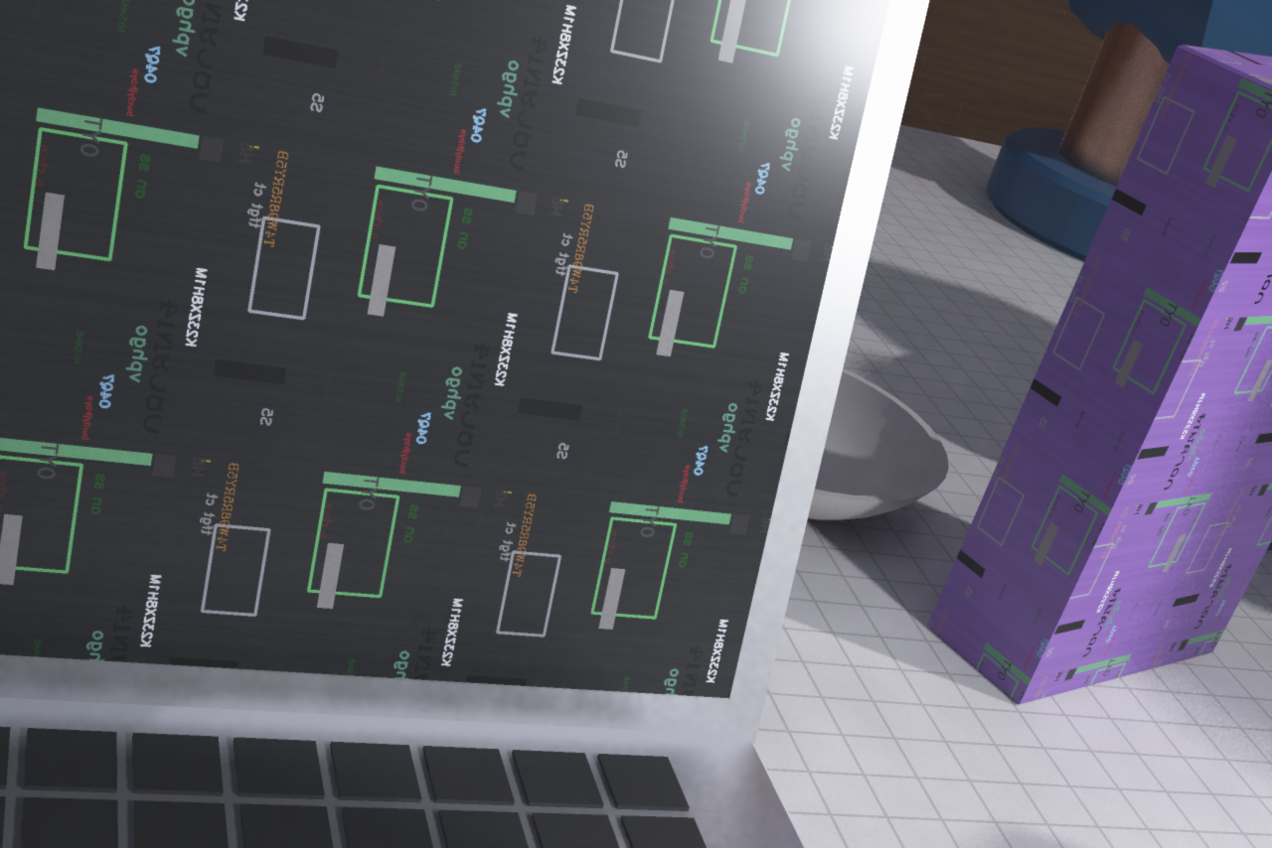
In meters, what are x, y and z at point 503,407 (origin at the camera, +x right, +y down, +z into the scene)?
(-0.027, -0.003, 0.335)

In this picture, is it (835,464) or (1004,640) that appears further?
(835,464)

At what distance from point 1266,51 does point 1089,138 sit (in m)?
0.09

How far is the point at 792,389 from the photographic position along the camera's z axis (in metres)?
0.36

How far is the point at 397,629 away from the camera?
0.34m

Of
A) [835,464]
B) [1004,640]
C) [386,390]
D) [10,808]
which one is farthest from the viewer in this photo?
[835,464]

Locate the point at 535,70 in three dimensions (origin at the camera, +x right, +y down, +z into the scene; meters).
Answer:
(-0.019, -0.067, 0.319)

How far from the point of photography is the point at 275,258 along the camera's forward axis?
313mm

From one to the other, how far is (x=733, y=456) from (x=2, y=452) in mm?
145

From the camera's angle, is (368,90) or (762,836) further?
(762,836)

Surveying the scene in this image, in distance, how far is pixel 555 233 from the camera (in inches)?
12.96

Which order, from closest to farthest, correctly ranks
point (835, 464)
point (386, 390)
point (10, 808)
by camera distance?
point (10, 808) → point (386, 390) → point (835, 464)

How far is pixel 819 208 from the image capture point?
0.35m

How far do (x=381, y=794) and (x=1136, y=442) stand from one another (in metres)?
0.20

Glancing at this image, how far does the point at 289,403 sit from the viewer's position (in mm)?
321

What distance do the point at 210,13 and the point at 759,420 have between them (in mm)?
138

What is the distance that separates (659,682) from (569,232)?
0.333 feet

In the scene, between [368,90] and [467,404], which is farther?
[467,404]

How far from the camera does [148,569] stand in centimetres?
32.1

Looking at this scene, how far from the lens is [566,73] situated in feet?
1.05

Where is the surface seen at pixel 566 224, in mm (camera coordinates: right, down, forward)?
(-14, -39, 330)

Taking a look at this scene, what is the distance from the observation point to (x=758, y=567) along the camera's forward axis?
365 millimetres

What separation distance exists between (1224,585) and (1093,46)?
711 millimetres
